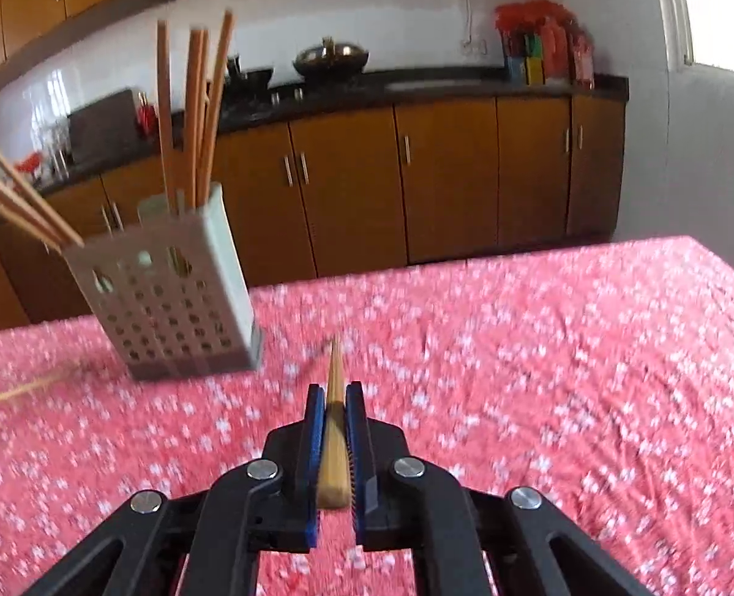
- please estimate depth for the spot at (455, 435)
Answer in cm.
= 23.3
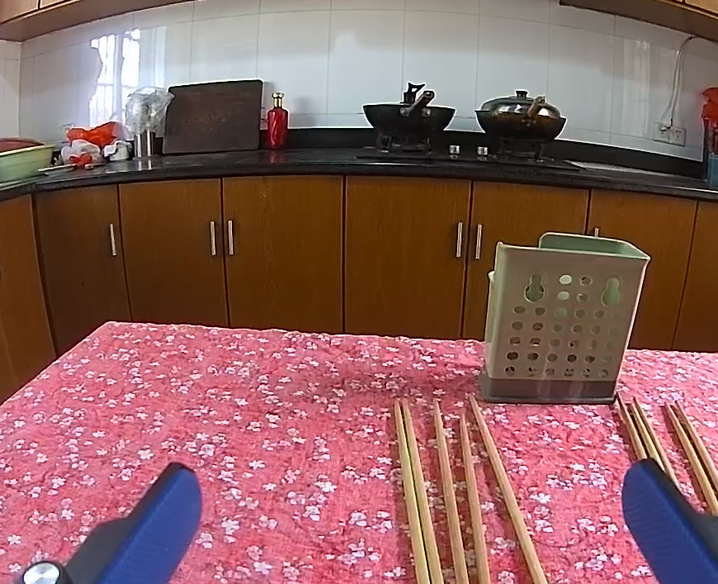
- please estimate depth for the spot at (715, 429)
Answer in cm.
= 37.1
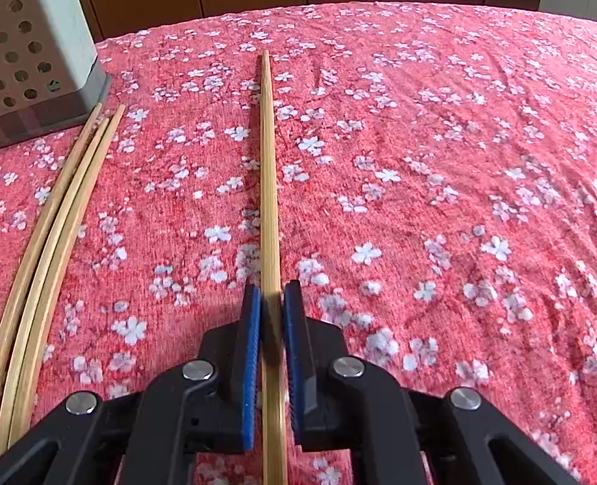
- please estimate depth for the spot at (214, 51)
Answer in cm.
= 24.0
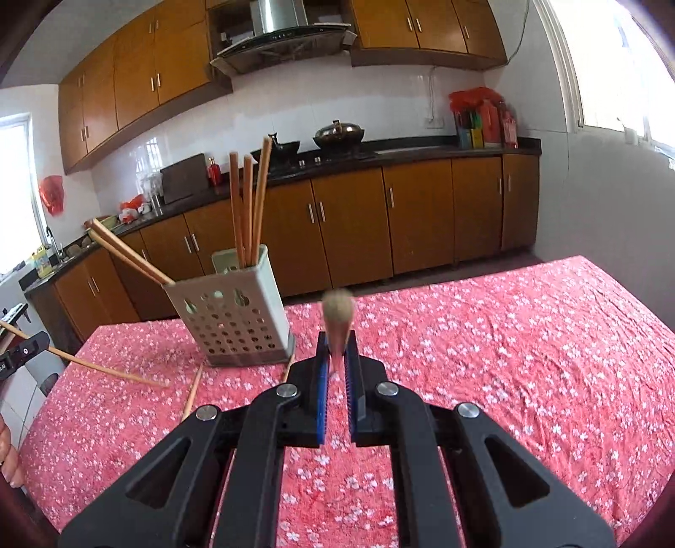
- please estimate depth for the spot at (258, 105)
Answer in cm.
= 152.7
